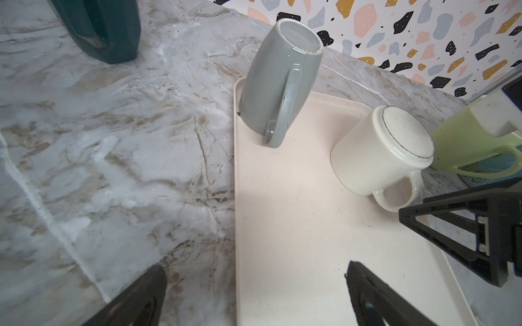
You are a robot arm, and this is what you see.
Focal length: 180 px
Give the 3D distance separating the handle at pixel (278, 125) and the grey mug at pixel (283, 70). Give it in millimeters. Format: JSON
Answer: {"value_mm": 49}
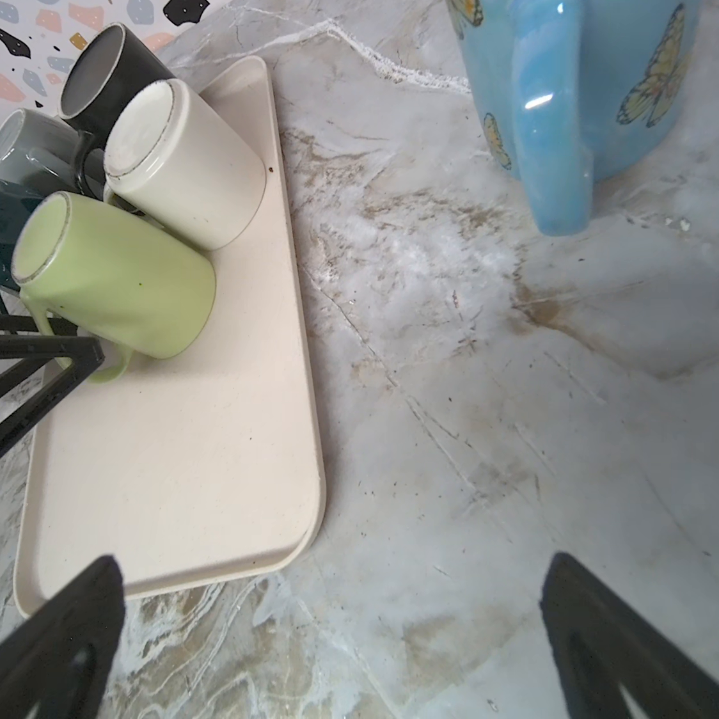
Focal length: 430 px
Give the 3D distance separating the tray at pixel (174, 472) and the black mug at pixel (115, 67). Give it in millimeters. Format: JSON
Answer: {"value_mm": 262}
